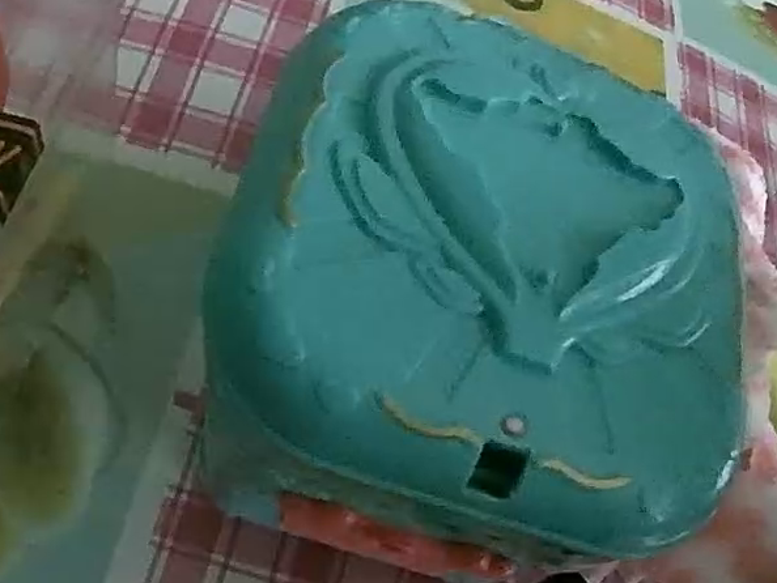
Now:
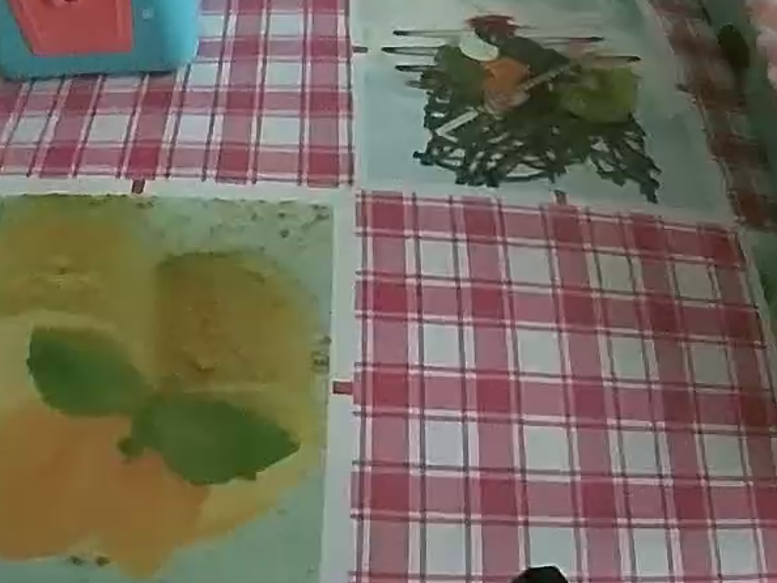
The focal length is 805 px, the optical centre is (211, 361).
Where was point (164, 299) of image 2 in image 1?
out of view
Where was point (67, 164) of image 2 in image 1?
out of view
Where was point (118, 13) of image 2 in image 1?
hidden
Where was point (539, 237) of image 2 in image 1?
out of view
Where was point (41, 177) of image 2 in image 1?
out of view
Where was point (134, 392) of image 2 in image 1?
out of view
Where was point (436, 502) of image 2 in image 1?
out of view
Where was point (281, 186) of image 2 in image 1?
out of view
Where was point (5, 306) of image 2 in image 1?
out of view
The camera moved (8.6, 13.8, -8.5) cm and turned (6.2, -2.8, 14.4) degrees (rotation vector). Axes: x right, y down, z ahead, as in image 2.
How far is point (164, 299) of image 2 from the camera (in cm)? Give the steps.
In image 1: out of view, so can't triangulate
Estimated depth ≈ 20.9 cm
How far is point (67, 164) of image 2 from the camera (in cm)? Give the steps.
In image 1: out of view, so can't triangulate
Estimated depth ≈ 23.5 cm
